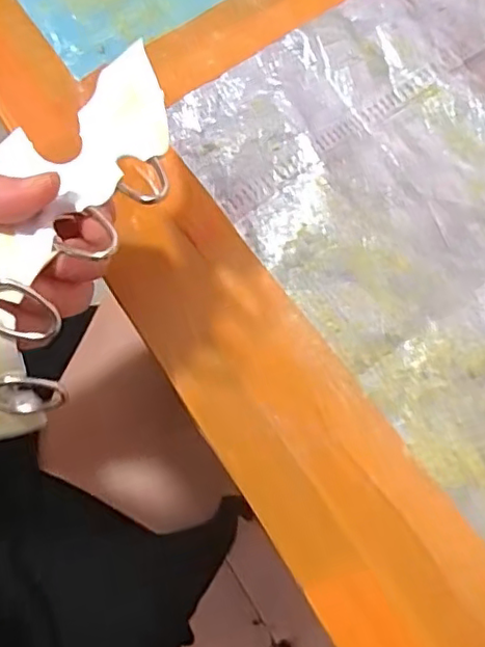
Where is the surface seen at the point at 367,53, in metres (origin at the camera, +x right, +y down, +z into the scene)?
(0.071, -0.154, 0.345)

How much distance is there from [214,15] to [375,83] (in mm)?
101

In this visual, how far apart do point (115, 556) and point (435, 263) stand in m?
0.260

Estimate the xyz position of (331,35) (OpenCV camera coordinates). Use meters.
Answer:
(0.052, -0.166, 0.345)

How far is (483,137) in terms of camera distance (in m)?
0.341

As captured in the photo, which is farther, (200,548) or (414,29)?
(200,548)

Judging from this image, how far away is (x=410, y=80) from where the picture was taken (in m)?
0.344

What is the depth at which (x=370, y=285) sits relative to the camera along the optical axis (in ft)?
1.034

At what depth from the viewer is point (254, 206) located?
31.8cm

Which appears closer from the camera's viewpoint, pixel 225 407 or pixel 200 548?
pixel 225 407

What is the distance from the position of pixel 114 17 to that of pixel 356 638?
12.63 inches

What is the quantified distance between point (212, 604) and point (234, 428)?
75.3 centimetres

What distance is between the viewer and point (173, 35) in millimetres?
335

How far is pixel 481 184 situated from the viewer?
33.7 centimetres

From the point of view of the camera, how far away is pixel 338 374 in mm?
305

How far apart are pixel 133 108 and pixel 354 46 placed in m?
0.175

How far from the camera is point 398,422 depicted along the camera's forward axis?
30.6 cm

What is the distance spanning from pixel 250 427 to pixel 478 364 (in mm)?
110

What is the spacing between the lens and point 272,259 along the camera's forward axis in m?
0.313

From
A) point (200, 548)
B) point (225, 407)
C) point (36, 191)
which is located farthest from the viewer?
point (200, 548)

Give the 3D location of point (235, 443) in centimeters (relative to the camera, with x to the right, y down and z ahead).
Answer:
(-0.5, 5.1, 29.4)

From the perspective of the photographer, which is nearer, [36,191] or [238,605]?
[36,191]

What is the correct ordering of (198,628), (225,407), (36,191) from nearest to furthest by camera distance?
(36,191), (225,407), (198,628)
